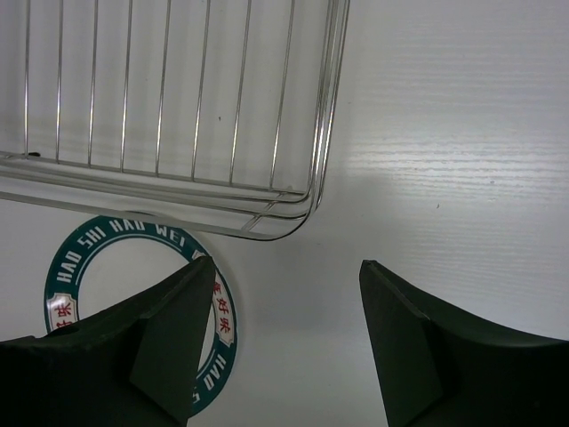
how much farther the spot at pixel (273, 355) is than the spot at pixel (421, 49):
4.2 centimetres.
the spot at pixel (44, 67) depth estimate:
29.4 centimetres.
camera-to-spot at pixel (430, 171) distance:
23.7 centimetres.
